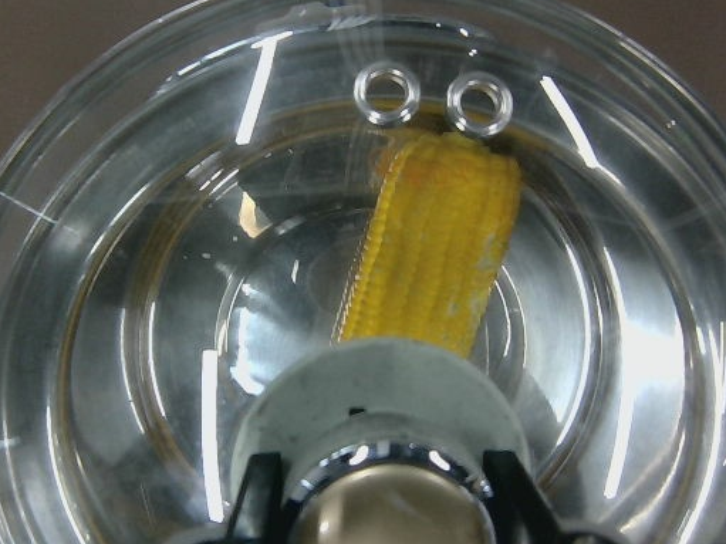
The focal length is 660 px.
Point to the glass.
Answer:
(287, 250)

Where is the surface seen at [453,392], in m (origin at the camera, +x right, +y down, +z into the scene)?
(0.021, 0.028, 0.155)

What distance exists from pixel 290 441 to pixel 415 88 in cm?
11.1

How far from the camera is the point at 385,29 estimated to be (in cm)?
18.9

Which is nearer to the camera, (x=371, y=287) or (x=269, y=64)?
(x=269, y=64)

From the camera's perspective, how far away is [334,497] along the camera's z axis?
12.9cm

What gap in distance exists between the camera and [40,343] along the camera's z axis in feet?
0.65

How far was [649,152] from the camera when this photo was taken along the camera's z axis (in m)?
0.19

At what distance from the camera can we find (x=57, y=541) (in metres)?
0.20

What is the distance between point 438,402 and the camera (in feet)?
0.50

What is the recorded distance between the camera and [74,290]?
0.20 metres

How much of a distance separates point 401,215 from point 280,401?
98 mm

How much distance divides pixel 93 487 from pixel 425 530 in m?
0.13

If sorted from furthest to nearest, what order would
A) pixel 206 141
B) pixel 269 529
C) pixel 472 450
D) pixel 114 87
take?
pixel 206 141, pixel 114 87, pixel 472 450, pixel 269 529

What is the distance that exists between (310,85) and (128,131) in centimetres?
5.6

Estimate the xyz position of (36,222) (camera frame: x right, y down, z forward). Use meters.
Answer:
(-0.096, -0.015, 0.189)

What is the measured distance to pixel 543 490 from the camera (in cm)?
27.2

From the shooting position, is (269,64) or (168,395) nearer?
(269,64)
